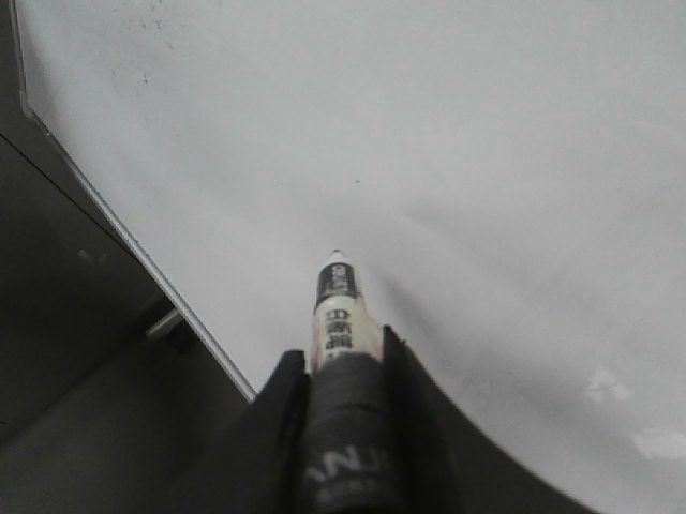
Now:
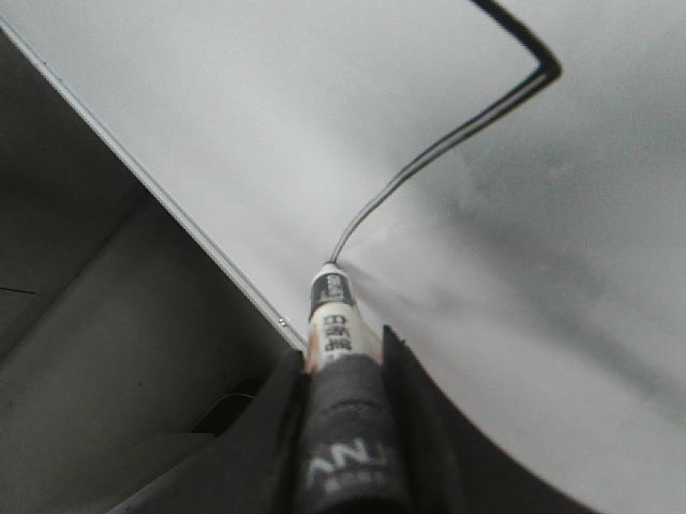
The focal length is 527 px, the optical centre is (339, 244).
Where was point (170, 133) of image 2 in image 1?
[238, 308]
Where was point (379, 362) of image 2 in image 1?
on the gripper
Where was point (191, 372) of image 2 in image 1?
out of view
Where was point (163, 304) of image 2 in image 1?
[128, 448]
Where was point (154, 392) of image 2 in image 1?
out of view
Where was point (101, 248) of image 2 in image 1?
[77, 384]
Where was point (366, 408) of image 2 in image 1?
on the gripper
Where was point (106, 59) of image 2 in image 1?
[199, 253]
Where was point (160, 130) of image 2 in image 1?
[229, 305]
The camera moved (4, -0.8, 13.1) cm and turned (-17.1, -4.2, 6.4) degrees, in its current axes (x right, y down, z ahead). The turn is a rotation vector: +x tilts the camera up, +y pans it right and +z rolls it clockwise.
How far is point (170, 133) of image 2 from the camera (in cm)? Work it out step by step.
Same point in image 1: (238, 308)
Lens distortion: small
Corrected for the turn = (238, 308) rotated by (17.1, 4.2, -6.4) degrees = (276, 159)
Parallax in x = 276 - 170 = 106 px
Pixels from centre = 276 - 339 = -63 px
Depth = (focal length * move right - pixels from centre * move ahead) / parallax = (527 * 4 - (-63) * 13.1) / 106 = (2108 - (-825.3)) / 106 = 2933.3 / 106 = 27.7 cm
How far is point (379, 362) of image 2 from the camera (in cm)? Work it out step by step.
Same point in image 1: it moves with the camera, so can't triangulate
Depth ≈ 10.5 cm
